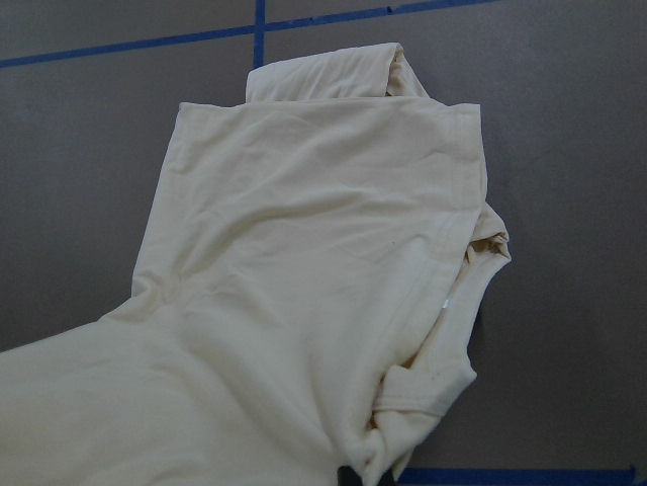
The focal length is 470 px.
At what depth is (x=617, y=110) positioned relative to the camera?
37.2cm

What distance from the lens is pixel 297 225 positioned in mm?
373

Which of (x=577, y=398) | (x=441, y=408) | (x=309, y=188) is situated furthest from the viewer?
(x=309, y=188)

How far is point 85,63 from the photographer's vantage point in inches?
18.90

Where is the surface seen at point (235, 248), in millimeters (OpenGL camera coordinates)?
(-72, -6, -376)

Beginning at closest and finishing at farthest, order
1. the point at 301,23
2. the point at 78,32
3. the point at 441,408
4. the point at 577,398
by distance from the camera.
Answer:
the point at 441,408
the point at 577,398
the point at 301,23
the point at 78,32

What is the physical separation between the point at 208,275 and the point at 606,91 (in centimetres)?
35.3

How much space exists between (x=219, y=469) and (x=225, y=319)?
98 mm

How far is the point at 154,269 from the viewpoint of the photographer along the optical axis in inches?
14.60

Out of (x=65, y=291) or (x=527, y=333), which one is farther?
(x=65, y=291)

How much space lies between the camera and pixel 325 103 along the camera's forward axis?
40.6cm

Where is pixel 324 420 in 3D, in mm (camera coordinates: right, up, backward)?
(0, -108, -281)

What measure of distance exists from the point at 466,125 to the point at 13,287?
410 millimetres

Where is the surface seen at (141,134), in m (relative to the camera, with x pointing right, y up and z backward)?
(-0.173, 0.101, -0.441)

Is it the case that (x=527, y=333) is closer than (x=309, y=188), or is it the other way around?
(x=527, y=333)

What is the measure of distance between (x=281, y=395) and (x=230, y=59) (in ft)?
1.056

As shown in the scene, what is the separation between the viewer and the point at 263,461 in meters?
0.275

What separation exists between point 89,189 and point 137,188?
1.91 inches

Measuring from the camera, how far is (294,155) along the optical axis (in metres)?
0.394

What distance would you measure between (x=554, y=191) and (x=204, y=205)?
0.279 metres

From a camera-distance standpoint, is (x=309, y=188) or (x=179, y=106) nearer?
(x=309, y=188)

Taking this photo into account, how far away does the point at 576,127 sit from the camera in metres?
0.373

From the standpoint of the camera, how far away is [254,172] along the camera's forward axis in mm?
397
